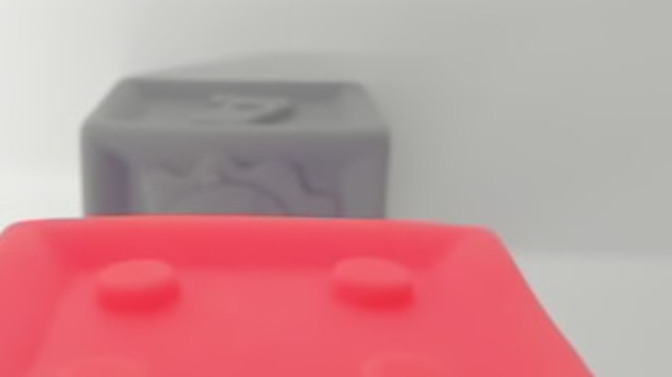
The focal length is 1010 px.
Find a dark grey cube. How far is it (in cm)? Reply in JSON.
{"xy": [172, 144], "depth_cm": 17.7}
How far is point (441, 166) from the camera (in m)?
0.230
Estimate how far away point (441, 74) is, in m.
0.223
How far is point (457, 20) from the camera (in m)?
0.220
